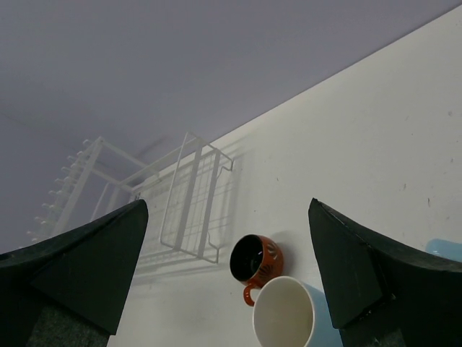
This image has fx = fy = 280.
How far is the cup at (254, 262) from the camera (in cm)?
43.9
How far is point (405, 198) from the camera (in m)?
0.38
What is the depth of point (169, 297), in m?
0.62
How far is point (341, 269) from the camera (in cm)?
10.4
